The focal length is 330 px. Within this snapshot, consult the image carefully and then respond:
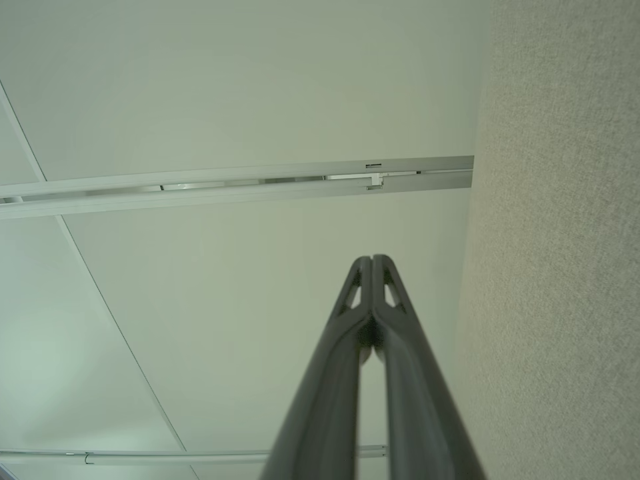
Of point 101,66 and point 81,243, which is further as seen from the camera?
point 81,243

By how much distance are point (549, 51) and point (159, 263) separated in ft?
2.680

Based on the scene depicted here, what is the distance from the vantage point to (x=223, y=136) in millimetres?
667

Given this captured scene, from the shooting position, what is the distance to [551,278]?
0.638ft

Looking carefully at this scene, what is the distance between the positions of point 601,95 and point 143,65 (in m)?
0.691

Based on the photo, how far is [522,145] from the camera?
0.229 meters

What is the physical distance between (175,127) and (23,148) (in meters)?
0.312

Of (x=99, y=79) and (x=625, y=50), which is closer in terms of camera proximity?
(x=625, y=50)

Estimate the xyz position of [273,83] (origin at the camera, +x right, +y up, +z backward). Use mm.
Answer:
(-85, 288, -615)

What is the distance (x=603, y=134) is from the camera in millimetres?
148

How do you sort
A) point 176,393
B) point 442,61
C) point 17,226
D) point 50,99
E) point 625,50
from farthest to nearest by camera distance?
1. point 176,393
2. point 17,226
3. point 50,99
4. point 442,61
5. point 625,50

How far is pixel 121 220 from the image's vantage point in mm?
759

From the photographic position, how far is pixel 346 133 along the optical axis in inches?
25.26

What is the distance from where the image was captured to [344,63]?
586mm

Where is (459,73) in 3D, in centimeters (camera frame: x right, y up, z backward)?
(25.7, 30.8, -57.2)

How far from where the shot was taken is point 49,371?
961mm

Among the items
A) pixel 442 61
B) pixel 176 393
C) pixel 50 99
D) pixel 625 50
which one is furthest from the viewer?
pixel 176 393

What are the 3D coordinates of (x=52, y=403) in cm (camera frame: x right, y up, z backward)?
(-77.7, -47.5, -102.0)

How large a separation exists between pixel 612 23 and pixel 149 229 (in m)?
0.815

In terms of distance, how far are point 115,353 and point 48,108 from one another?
1.992 ft

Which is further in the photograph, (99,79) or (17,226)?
(17,226)

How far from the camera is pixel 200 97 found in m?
0.634

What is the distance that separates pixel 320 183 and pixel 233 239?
23.8 centimetres
